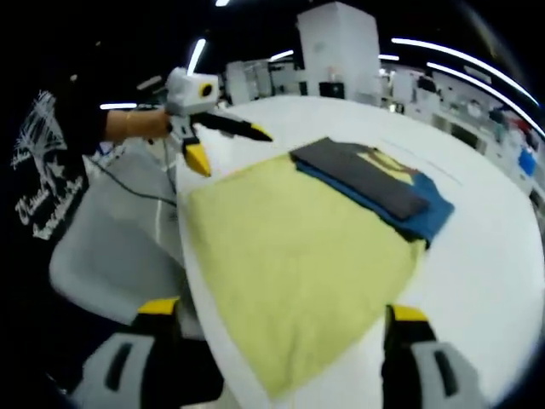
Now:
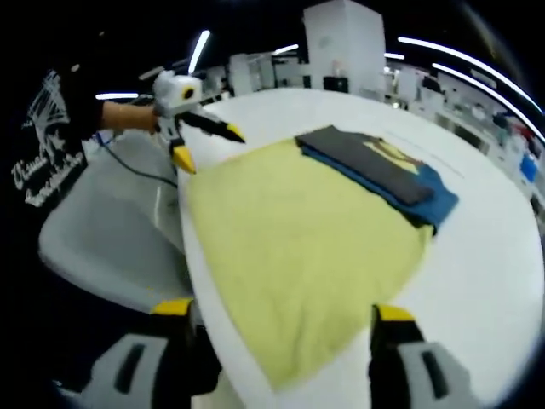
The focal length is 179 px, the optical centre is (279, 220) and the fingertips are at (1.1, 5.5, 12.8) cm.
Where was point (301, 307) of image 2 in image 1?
[295, 320]
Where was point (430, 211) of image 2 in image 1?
[423, 224]
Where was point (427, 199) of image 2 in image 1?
[421, 212]
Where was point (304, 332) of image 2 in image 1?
[298, 346]
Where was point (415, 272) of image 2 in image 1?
[406, 287]
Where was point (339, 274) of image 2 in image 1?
[332, 291]
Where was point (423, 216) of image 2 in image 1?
[416, 231]
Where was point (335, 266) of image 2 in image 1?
[327, 283]
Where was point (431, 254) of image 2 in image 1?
[423, 268]
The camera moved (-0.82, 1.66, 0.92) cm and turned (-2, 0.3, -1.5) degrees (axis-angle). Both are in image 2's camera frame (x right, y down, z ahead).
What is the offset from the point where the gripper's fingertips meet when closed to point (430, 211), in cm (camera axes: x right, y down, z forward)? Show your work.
Same point in image 1: (423, 224)
Lens distortion: too large to triangulate
Depth ≈ 17.9 cm
Right of the camera ≈ 20.4 cm
Down from the camera ≈ -1.2 cm
Offset = (right, down, depth) - fingertips = (20.4, -1.2, 17.9) - (1.1, 5.5, 12.8) = (19.3, -6.7, 5.1) cm
Between the fingers? no
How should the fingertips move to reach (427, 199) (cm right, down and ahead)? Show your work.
Same point in image 1: (421, 212)
Lens distortion: too large to triangulate
Depth ≈ 20.2 cm
Right of the camera ≈ 22.3 cm
Down from the camera ≈ -3.2 cm
Offset = (right, down, depth) - fingertips = (22.3, -3.2, 20.2) - (1.1, 5.5, 12.8) = (21.2, -8.7, 7.4) cm
Between the fingers? no
